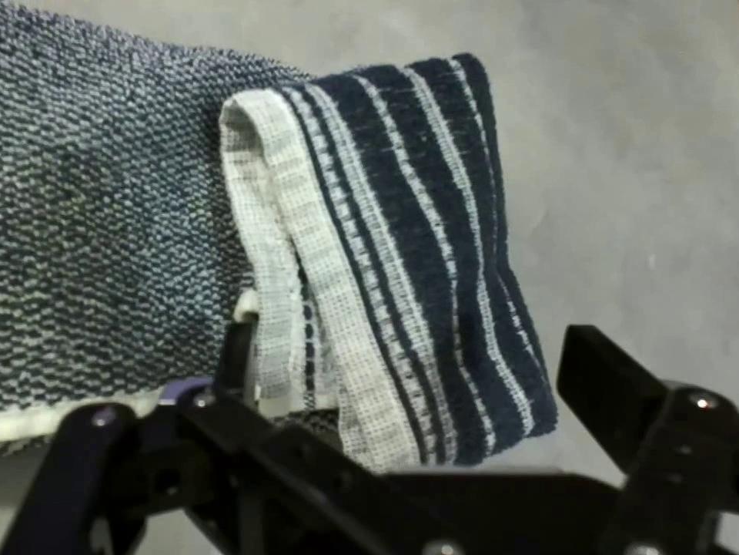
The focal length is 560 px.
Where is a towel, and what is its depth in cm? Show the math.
Location: (399, 341)
Edge pixels: (343, 74), (419, 463)
Size in pixels = sqrt((419 - 343)^2 + (463 - 74)^2) = 396 px
Actual size: about 12.8 cm
Distance = focal length * actual size / size in pixels = 560 * 12.8 / 396 = 18.1 cm
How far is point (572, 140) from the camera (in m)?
0.325
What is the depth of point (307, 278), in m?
0.179
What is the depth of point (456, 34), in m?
0.310
